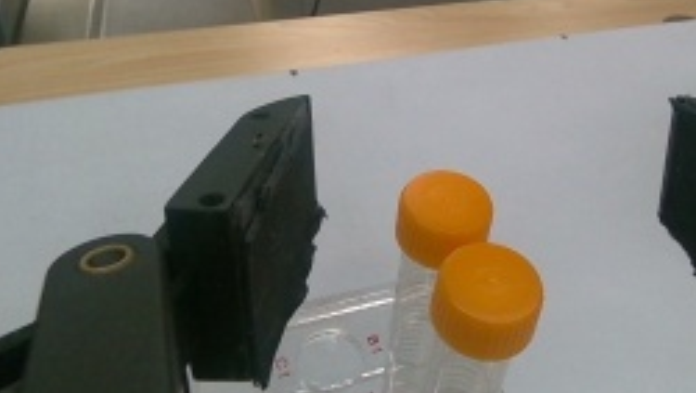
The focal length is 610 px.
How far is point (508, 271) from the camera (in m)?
0.12
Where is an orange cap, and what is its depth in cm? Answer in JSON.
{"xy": [488, 291], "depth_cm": 11.3}
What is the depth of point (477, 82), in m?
0.39
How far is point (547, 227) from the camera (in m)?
0.30
